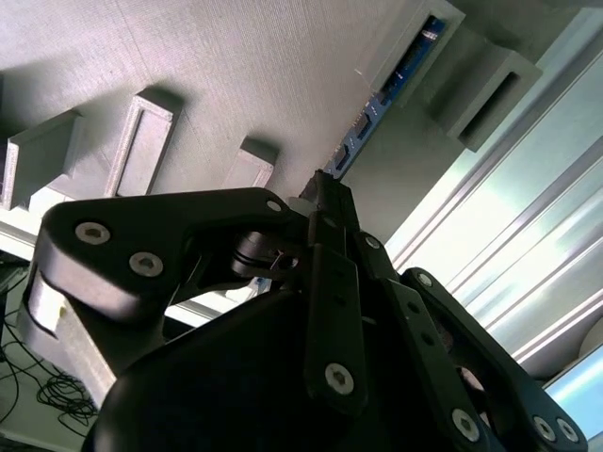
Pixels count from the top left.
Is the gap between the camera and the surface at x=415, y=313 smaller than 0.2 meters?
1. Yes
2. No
1
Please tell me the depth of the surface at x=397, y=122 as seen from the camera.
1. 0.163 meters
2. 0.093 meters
1
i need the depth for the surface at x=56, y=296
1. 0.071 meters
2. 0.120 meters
1
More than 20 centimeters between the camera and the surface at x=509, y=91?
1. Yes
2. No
2
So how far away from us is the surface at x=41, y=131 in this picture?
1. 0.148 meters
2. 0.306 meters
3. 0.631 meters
1
